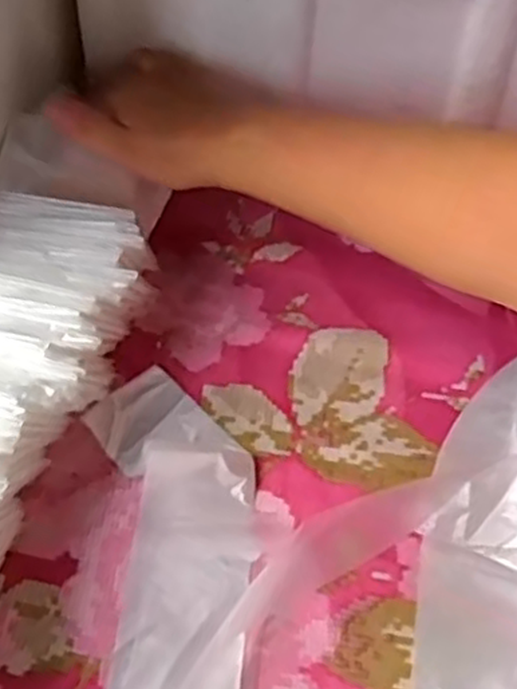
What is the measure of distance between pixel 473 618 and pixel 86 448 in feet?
0.62

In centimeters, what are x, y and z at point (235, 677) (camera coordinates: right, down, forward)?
(-1.1, 13.3, 32.1)

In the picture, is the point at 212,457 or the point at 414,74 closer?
the point at 212,457

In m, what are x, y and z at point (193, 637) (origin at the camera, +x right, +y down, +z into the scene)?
(-0.028, 0.121, 0.330)

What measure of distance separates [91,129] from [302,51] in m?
0.15

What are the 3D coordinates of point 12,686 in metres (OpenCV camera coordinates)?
(-0.099, 0.137, 0.313)

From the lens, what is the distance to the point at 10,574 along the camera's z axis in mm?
344

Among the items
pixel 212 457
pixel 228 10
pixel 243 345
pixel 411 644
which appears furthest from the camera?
pixel 228 10

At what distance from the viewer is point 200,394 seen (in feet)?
1.35

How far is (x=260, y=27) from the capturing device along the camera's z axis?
0.49 metres

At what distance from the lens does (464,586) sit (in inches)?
13.69

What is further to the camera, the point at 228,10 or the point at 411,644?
the point at 228,10

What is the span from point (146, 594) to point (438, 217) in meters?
0.20

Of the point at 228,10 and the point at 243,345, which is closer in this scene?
the point at 243,345

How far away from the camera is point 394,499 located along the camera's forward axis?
356 millimetres

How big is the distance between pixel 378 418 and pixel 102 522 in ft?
0.47

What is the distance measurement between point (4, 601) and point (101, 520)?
55mm

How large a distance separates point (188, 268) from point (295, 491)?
0.15 meters

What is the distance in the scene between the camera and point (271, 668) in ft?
1.07

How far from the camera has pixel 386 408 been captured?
41.1 cm

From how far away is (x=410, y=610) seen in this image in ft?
1.12

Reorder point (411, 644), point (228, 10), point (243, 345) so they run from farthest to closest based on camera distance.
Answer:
point (228, 10) > point (243, 345) > point (411, 644)

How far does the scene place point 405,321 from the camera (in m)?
0.45
